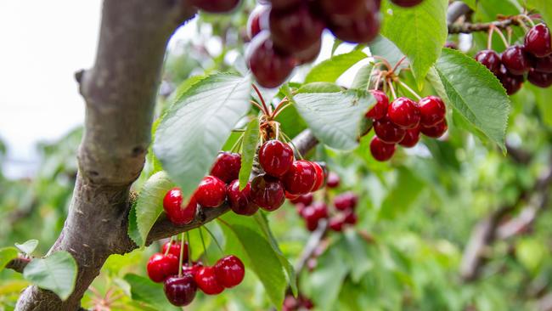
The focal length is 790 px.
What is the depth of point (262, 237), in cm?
60.3
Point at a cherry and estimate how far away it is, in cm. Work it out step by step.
Position in the image: (268, 61)
Opposite edges: (255, 36), (280, 83)
Size in the image = sqrt((280 - 255)^2 + (83 - 36)^2) = 53 px
True size: about 2.6 cm
Distance from the camera = focal length * true size / size in the image = 790 * 2.6 / 53 = 38.8 cm
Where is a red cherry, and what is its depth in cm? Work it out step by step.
Position in the image: (267, 192)
Opposite edges: (256, 177), (278, 207)
Size in the image = sqrt((278 - 256)^2 + (207 - 177)^2) = 37 px
True size: about 2.4 cm
Distance from the camera = focal length * true size / size in the image = 790 * 2.4 / 37 = 51.2 cm
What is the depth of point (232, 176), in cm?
52.6
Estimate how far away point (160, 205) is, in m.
0.50
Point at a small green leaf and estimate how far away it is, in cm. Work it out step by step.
Position in the image: (249, 151)
Opposite edges: (241, 189), (255, 118)
Size in the image = sqrt((255 - 241)^2 + (189 - 118)^2) = 72 px
True size: about 4.4 cm
Distance from the camera = focal length * true size / size in the image = 790 * 4.4 / 72 = 48.3 cm
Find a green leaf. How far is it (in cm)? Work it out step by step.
Position in the image: (200, 127)
Opposite edges: (169, 175), (233, 75)
Size in the image = sqrt((233 - 169)^2 + (175 - 75)^2) = 119 px
True size: about 6.4 cm
Distance from the camera = focal length * true size / size in the image = 790 * 6.4 / 119 = 42.5 cm
